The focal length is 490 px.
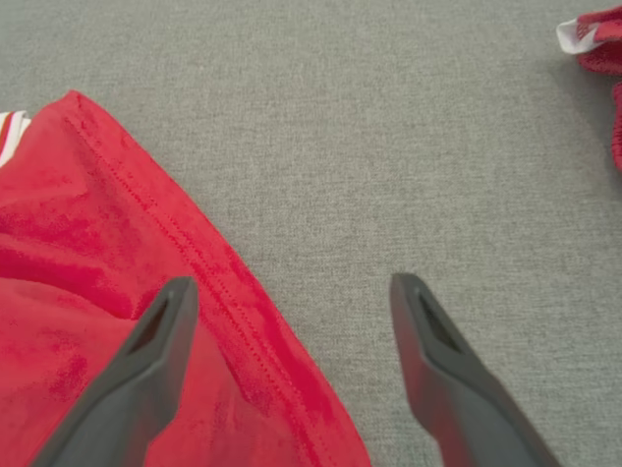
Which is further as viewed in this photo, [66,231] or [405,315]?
[66,231]

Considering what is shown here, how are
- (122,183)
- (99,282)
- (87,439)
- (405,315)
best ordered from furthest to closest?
(122,183), (99,282), (405,315), (87,439)

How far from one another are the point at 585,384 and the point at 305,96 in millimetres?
178

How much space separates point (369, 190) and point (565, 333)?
96 mm

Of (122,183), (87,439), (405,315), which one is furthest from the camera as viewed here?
(122,183)

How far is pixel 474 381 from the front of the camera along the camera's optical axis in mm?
79

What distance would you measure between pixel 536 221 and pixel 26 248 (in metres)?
0.20

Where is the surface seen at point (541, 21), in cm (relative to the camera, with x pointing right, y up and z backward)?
(12.9, 11.9, -28.3)

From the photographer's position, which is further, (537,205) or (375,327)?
(537,205)

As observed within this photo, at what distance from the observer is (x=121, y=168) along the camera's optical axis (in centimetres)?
20.4

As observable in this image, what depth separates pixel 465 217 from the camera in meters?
0.21

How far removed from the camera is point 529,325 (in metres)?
0.19

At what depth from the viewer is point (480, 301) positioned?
0.639 feet

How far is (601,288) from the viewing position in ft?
0.64

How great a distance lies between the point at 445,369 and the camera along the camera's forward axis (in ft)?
0.27

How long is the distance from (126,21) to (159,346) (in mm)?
284

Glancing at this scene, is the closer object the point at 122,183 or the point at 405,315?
the point at 405,315

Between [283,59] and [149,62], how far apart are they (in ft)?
0.26

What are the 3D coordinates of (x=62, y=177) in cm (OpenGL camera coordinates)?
(-10.4, 2.3, -19.6)

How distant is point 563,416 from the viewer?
17.4 cm

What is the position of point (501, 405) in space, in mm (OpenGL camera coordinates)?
(29, -26, -75)

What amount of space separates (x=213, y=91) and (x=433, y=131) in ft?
0.38

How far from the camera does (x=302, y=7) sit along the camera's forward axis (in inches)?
11.88
